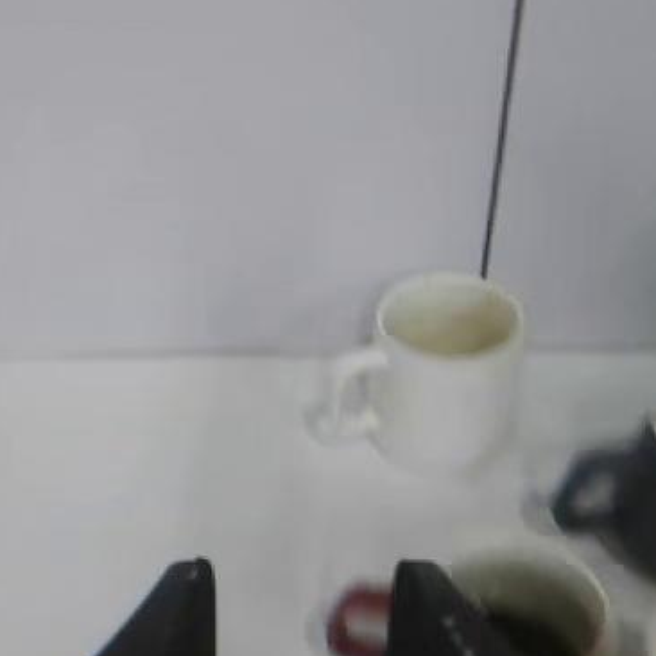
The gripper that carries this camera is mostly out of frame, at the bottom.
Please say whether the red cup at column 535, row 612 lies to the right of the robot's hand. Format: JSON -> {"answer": true}
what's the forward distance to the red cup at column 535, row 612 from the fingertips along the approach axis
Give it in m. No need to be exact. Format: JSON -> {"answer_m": 0.23}
